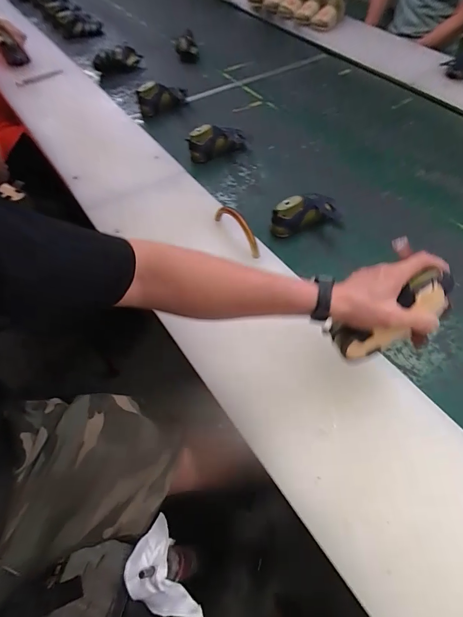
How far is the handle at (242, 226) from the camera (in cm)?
64.7
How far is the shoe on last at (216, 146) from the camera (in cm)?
88.0
